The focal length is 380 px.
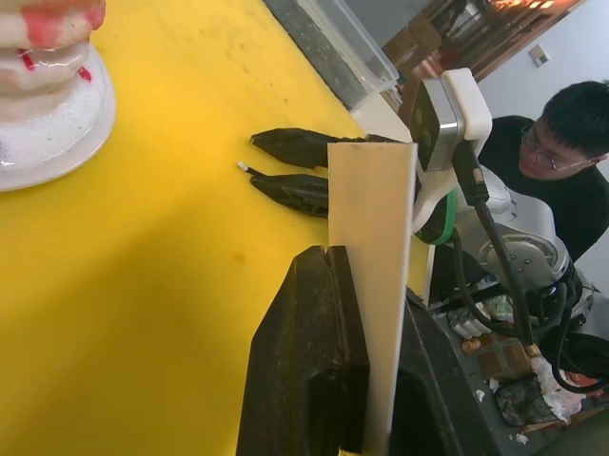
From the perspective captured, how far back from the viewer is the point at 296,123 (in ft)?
0.95

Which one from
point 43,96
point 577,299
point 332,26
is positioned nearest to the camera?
point 43,96

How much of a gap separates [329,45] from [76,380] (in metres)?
0.38

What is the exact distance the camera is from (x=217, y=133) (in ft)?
0.70

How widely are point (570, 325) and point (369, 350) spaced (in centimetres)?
30.7

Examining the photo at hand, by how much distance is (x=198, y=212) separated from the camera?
17.4 centimetres

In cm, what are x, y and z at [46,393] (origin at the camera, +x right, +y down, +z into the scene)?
(-7.1, 4.4, 10.2)

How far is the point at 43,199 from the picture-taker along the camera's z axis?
0.421ft

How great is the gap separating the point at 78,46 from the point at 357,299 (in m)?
0.13

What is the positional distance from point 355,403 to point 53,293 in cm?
10.2

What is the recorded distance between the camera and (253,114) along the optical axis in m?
0.25

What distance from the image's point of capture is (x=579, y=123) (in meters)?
0.81

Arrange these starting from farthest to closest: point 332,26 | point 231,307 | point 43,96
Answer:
point 332,26
point 231,307
point 43,96

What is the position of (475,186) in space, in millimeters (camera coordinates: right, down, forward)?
(81, -21, 182)

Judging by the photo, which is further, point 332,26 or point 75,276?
point 332,26

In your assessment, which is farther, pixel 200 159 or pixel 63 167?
pixel 200 159

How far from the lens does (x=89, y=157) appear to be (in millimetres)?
138

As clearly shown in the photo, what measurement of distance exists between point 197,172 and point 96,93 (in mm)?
54

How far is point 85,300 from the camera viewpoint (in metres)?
0.12

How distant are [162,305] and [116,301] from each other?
0.02 m

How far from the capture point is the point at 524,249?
0.28 meters

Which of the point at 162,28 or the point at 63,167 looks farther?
the point at 162,28

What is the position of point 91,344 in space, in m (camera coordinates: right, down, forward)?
(-0.067, 0.035, 0.115)
